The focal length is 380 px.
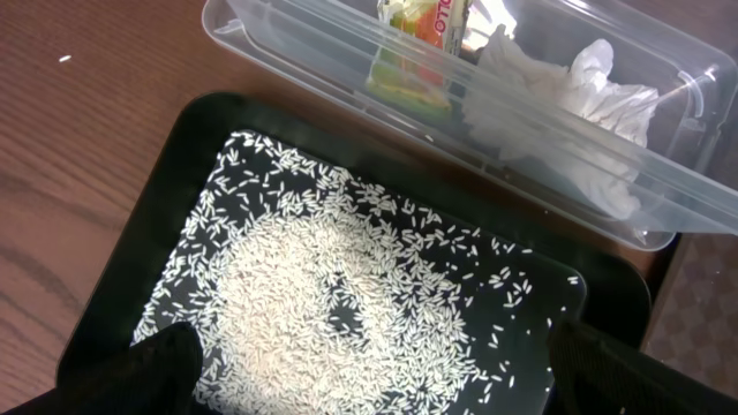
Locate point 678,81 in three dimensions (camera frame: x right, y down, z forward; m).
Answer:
(0.201, -0.083, 0.243)

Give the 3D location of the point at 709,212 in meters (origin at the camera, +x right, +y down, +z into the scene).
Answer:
(0.140, 0.002, 0.153)

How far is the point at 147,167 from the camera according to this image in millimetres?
240

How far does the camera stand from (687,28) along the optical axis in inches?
9.78

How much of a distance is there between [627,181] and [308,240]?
6.68 inches

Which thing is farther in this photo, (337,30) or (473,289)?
(473,289)

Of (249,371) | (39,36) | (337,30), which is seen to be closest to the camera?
(337,30)

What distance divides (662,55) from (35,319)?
43.5 cm

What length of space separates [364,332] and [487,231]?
0.097 metres

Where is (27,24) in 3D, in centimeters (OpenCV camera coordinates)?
(-23.0, -12.3, 24.9)

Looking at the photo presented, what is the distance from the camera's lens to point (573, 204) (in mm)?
234

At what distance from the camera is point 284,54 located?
242 mm

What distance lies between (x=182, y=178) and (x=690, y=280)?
318 millimetres

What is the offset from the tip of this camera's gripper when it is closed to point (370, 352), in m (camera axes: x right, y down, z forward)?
(0.001, 0.053, 0.131)

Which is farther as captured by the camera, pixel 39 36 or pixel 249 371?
pixel 39 36

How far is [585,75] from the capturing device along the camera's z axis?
204 millimetres

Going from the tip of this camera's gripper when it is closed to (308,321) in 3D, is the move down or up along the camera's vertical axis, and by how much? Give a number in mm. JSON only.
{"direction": "down", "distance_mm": 35}

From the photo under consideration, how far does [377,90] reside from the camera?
0.231m

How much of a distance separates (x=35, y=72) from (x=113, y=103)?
0.057 m

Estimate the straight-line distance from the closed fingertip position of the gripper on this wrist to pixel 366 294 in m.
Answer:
0.135

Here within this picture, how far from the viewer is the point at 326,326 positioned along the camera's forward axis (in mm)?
227

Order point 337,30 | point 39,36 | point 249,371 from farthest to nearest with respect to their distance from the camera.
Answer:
point 39,36
point 249,371
point 337,30

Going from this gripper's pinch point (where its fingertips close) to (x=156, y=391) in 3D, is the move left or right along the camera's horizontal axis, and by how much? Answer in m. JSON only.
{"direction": "left", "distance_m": 0.044}

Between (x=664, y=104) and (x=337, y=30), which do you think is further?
(x=664, y=104)

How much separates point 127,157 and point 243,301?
121mm

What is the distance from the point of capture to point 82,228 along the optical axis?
0.236 m

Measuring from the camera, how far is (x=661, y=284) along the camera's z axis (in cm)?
23.0
